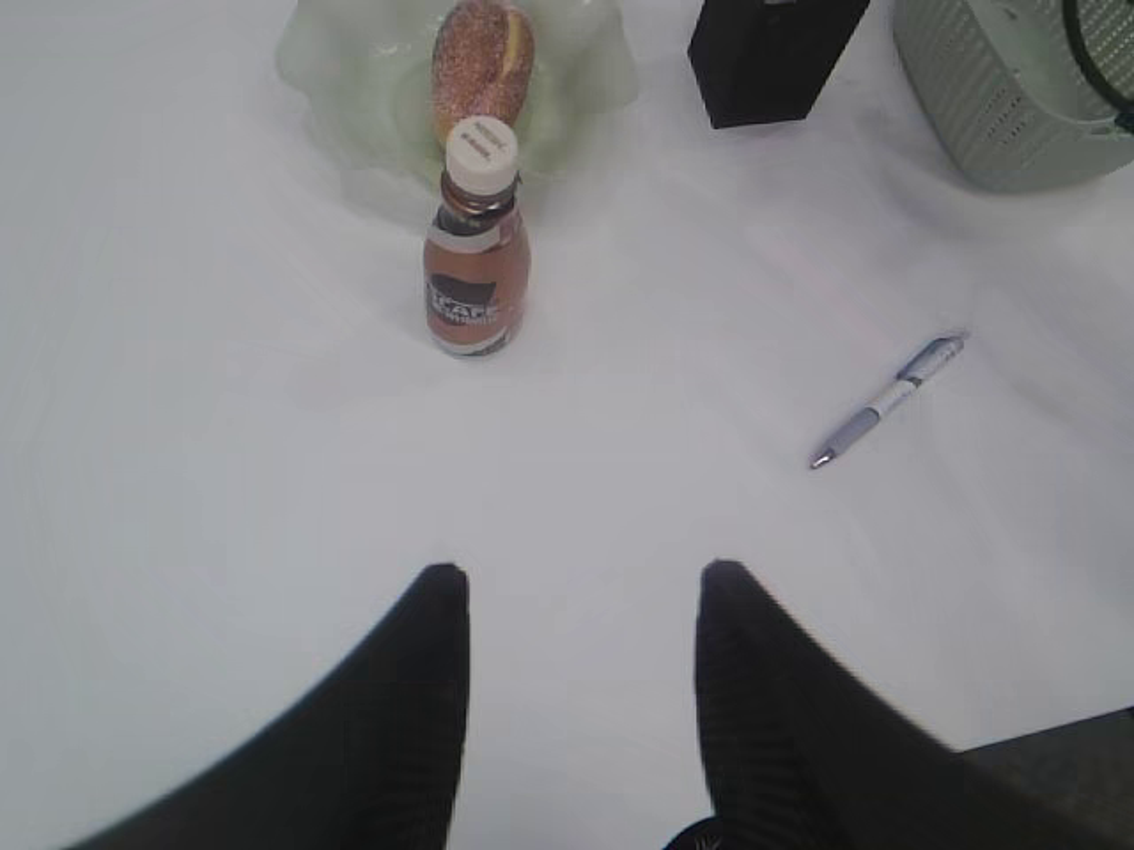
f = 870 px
[INFO] depth reading for the basket: 54.6 centimeters
[INFO] required jaw opening for the bottle at pixel (479,257): 4.9 centimeters
[INFO] the bottle at pixel (479,257) depth: 43.0 centimeters
